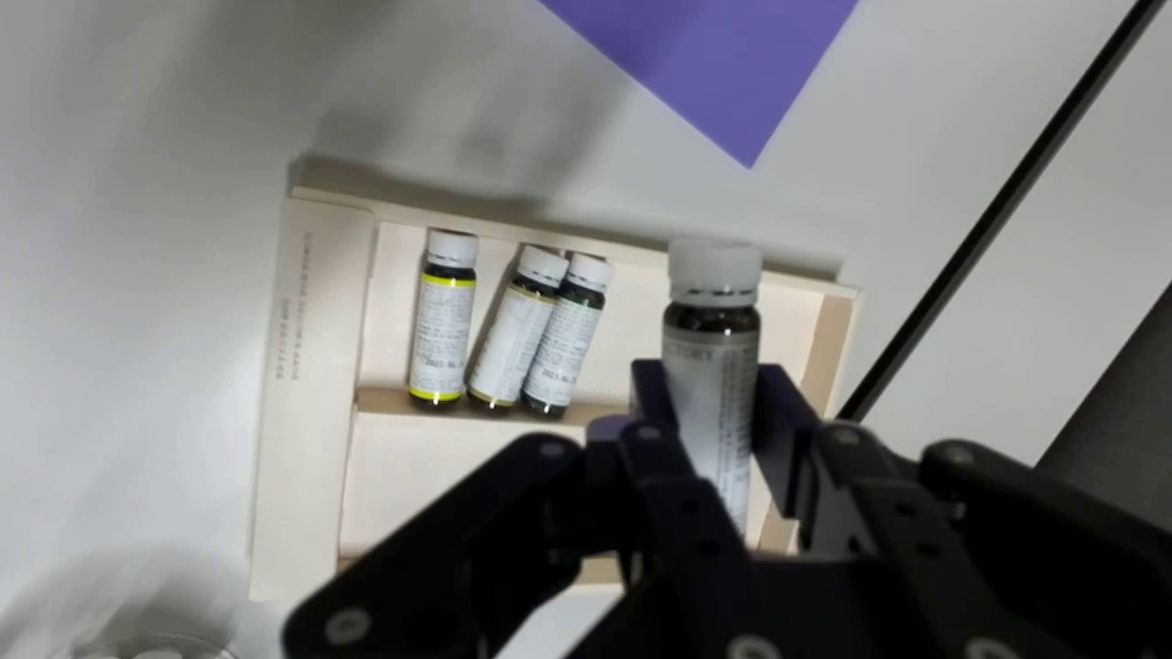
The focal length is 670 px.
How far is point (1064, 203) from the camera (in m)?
0.423
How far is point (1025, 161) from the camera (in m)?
0.408
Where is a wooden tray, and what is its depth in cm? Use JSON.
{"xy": [307, 402], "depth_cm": 28.2}
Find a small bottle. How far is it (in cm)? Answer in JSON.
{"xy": [713, 343], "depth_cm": 15.2}
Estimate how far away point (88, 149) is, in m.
0.260
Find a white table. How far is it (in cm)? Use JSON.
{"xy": [157, 275], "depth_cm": 27.8}
